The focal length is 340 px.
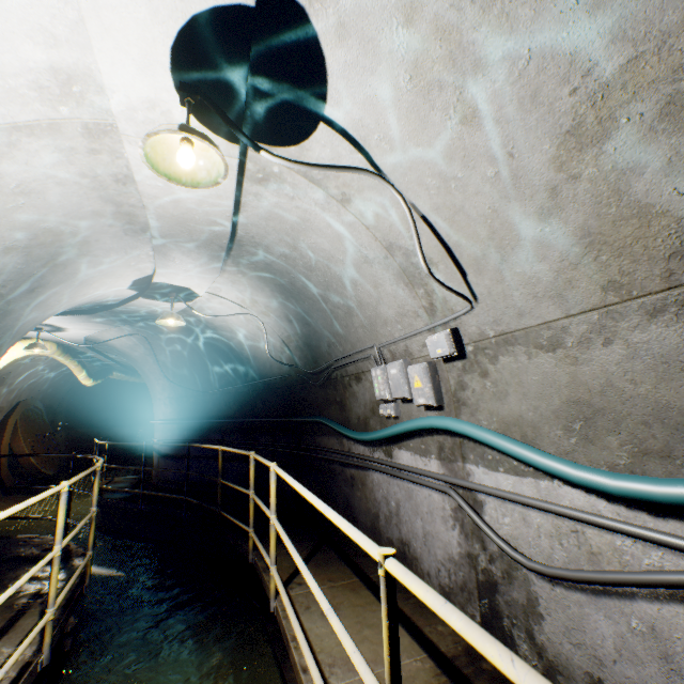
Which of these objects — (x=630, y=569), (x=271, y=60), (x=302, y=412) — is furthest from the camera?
(x=302, y=412)

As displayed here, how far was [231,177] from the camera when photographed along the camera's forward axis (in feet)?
9.61

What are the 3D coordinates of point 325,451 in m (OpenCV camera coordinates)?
(-0.27, 1.78, 5.55)

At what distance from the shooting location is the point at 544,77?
1.54 meters

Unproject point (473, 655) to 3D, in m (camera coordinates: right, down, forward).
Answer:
(0.95, 2.25, 2.46)

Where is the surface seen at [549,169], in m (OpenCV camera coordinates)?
(1.06, -0.88, 1.75)

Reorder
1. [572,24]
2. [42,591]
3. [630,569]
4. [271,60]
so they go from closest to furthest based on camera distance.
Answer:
[572,24] → [630,569] → [271,60] → [42,591]

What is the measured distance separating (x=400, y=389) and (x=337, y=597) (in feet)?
6.83

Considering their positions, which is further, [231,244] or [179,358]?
[179,358]

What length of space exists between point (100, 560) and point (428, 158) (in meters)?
8.93

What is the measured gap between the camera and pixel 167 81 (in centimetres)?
206

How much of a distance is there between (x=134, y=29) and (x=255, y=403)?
6540 mm

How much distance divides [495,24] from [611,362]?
171 cm

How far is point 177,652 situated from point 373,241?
5.21 m

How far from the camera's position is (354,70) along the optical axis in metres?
1.97

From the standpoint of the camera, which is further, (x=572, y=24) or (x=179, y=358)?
(x=179, y=358)

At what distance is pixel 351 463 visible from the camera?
4.70m

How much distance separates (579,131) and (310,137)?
170 cm

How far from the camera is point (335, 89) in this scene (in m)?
2.11

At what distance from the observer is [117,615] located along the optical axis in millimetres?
4887

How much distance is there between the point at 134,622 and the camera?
469 cm

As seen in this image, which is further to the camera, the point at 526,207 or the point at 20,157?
the point at 20,157

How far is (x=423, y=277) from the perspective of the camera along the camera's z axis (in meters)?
2.89
